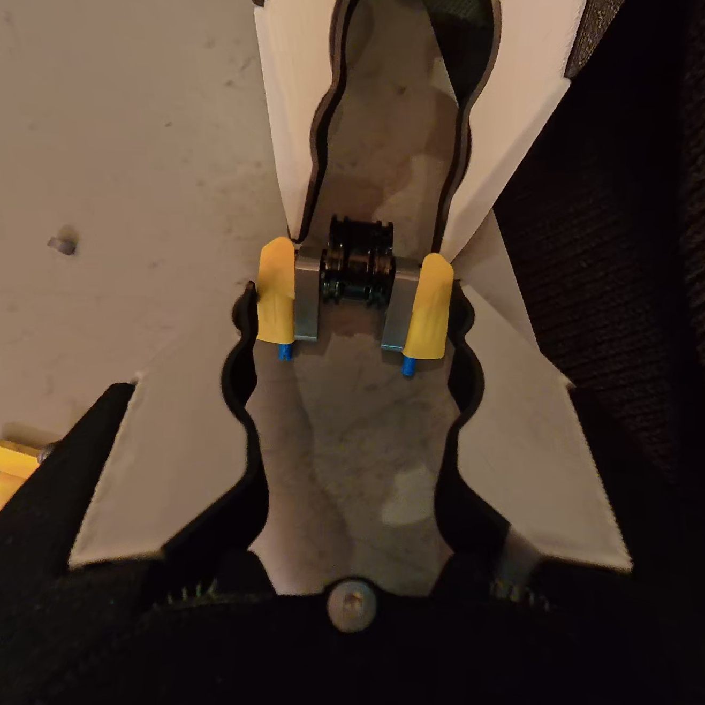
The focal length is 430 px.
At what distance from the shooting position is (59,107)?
163 millimetres

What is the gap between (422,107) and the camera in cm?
16.4

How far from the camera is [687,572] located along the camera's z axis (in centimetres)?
6.0

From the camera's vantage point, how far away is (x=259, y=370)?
0.162 m

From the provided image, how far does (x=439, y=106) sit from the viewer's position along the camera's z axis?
164 mm

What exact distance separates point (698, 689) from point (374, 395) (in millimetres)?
119

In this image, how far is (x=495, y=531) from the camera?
67 millimetres

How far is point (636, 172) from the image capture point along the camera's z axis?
15.1 centimetres

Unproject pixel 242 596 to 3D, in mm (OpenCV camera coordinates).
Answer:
(-14, 31, 57)

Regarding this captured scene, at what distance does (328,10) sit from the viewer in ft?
0.349

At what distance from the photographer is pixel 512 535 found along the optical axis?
6.5 cm

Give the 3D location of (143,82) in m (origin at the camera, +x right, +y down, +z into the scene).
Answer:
(-0.081, -0.105, 0.163)

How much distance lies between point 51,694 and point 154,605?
0.013 m

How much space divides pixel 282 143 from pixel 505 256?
3.58 inches

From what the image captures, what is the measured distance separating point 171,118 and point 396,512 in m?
0.172

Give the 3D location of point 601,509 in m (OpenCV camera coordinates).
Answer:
(0.039, 0.024, 0.068)

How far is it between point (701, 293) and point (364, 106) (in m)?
0.131
